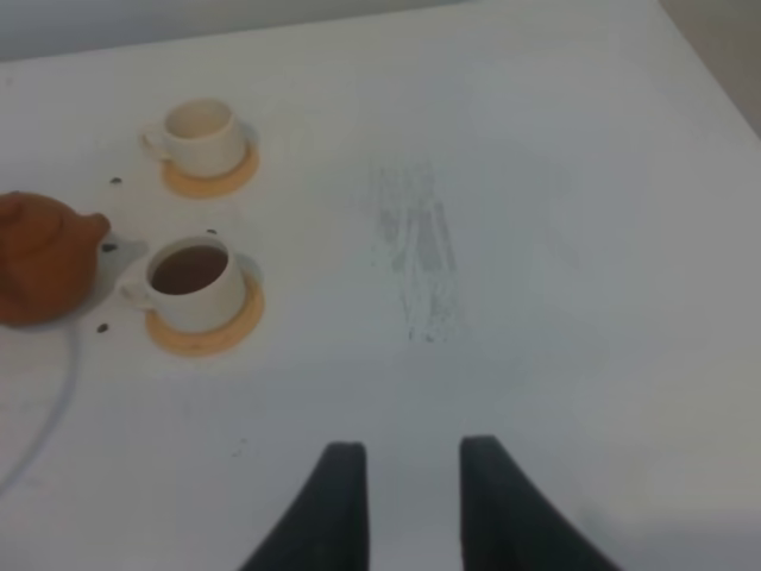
range to the cup @ 199,136 from gripper tips = 44.6 centimetres
hand lateral shift for the coaster @ 220,339 = left: 9.6 centimetres
lateral correction for the brown clay teapot @ 49,243 = left
the handle @ 151,142 left-right relation to gripper = left
gripper approach distance the coaster @ 220,339 = 28.0 centimetres
